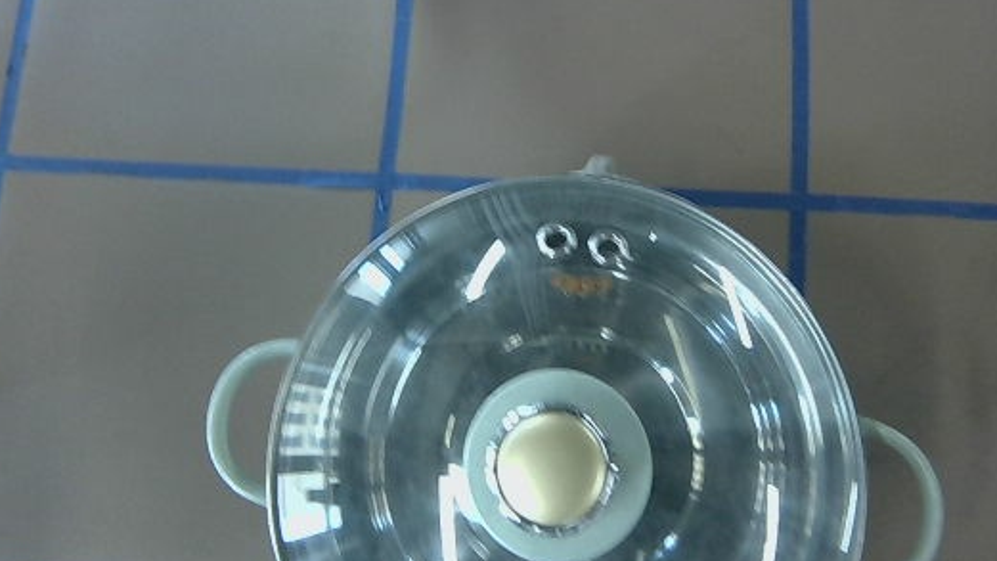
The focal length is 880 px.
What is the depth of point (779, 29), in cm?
53.3
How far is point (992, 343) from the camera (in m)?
0.50
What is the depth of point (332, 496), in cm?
39.7
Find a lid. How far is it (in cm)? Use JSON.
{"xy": [565, 437], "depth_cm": 31.1}
